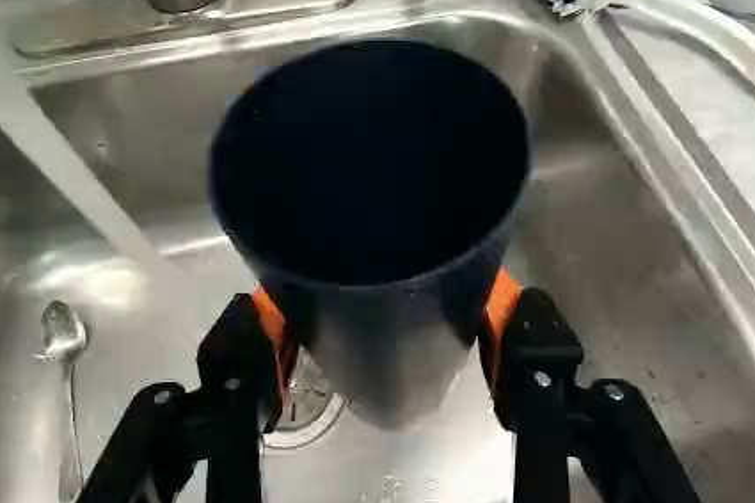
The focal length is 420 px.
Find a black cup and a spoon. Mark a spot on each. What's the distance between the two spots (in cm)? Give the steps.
Black cup: at (370, 166), depth ≈ 16.6 cm
Spoon: at (66, 331), depth ≈ 39.4 cm
Offset in the image plane ≈ 32.3 cm
Depth offset = 39.4 - 16.6 = 22.8 cm
Distance = √(offset in the image plane² + depth offset²) = √(32.3² + 22.8²) = 39.5 cm
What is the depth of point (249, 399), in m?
0.120
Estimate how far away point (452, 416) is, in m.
0.383
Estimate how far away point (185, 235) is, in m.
0.435
